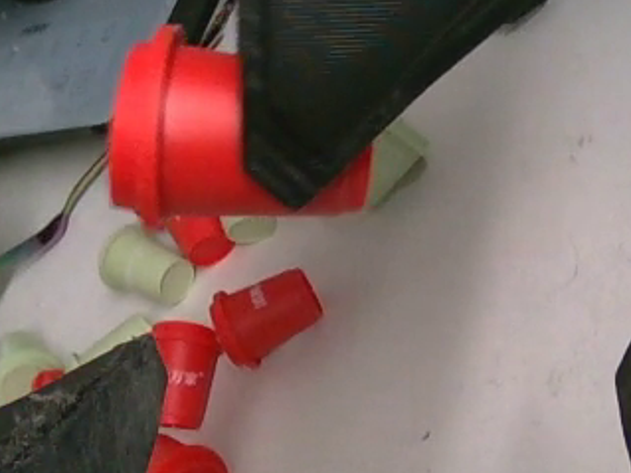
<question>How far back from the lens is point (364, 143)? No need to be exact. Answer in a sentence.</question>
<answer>I'd estimate 13 cm.</answer>
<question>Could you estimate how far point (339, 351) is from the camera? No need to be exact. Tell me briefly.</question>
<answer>Somewhere near 33 cm.</answer>
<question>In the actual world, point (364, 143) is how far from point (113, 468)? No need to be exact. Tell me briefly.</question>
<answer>Straight line: 6 cm.</answer>
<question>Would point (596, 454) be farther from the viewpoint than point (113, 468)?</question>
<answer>Yes</answer>
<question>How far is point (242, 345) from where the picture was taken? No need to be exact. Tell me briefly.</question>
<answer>About 33 cm from the camera.</answer>
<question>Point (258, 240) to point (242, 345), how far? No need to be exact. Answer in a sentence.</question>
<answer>It's about 7 cm.</answer>
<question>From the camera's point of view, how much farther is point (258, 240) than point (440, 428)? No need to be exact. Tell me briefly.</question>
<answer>by 10 cm</answer>
